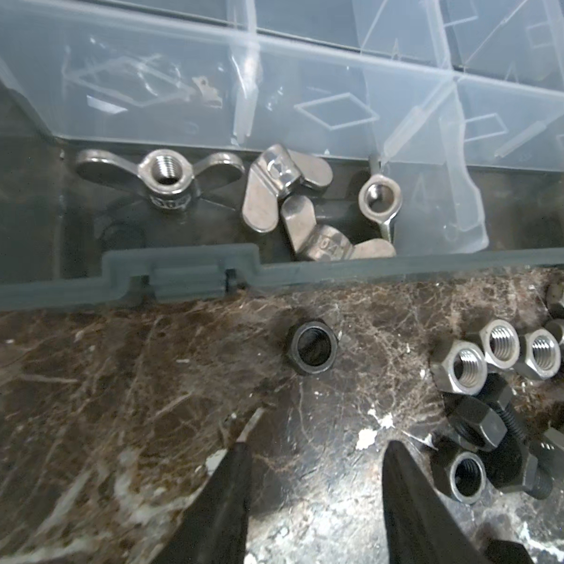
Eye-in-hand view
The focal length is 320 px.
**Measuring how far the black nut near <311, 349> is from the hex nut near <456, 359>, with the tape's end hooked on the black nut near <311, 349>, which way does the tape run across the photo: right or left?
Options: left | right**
right

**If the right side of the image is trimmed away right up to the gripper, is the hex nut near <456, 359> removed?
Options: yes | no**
yes

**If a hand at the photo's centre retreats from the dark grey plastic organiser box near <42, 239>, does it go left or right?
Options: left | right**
right

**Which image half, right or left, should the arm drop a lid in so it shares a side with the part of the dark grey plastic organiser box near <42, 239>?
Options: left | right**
left

